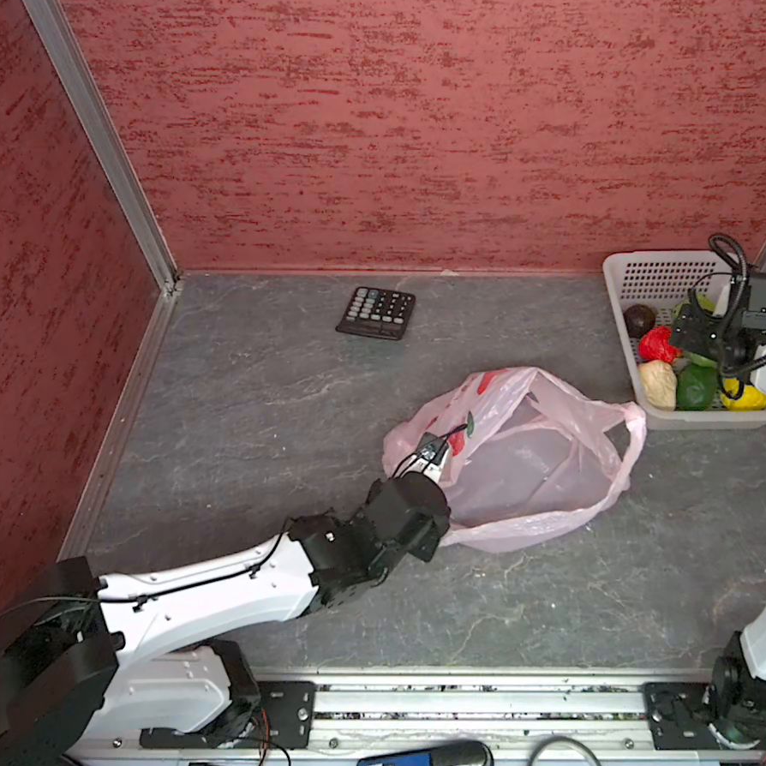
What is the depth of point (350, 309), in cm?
115.6
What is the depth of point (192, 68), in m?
0.942
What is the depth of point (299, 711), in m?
0.751
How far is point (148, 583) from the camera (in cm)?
47.6
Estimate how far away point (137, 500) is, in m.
0.932
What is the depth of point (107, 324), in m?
1.064
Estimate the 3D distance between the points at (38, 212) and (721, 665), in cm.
105.1
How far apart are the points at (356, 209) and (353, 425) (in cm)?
40.0
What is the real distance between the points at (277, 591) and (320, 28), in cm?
75.1
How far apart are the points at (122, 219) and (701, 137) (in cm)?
102.3
